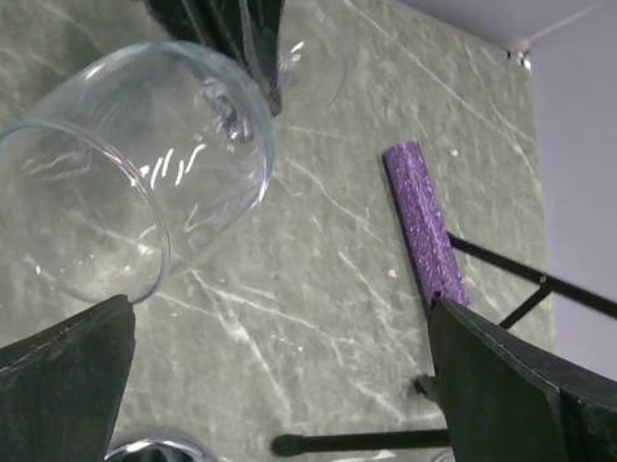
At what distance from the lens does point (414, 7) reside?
65.8 cm

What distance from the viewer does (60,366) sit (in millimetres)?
102

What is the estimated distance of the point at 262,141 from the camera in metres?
0.202

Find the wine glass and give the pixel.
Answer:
[126,190]

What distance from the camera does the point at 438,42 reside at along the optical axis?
2.127 ft

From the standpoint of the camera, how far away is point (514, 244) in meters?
0.650

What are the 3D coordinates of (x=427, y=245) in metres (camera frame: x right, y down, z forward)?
(0.121, 0.015, 0.526)

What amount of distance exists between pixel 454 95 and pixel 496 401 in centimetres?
60.1

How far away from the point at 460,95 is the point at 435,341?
56.6 cm

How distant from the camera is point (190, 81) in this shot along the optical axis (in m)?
0.187

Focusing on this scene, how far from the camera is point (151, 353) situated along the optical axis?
1.279 feet

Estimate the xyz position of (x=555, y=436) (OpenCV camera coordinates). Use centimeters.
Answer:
(3.7, 3.1, 7.5)

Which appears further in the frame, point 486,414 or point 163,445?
point 163,445

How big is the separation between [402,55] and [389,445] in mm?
438

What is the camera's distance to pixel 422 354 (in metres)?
0.534

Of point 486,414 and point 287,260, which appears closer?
point 486,414

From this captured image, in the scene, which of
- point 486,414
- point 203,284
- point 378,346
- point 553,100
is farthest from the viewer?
point 553,100

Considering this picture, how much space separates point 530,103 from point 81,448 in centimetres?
75.5
